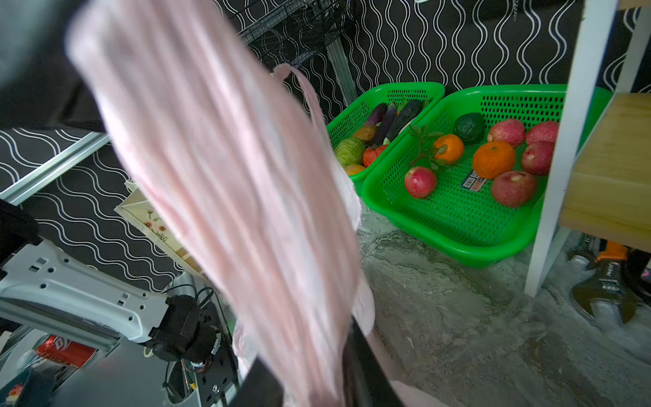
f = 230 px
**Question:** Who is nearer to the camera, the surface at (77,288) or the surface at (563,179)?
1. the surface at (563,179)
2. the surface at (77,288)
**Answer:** 1

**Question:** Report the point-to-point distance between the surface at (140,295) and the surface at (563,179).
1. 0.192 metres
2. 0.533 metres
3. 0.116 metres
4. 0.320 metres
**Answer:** 2

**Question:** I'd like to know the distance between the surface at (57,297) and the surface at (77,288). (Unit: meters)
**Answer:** 0.019 metres

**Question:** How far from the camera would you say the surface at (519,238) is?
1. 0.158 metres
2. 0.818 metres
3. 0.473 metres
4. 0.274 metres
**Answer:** 4

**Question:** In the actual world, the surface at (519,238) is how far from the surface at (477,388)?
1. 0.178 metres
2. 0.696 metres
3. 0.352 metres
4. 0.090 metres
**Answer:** 1

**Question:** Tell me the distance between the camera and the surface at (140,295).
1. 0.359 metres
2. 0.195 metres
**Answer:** 1

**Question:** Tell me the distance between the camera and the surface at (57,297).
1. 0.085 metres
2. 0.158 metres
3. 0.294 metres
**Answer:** 3

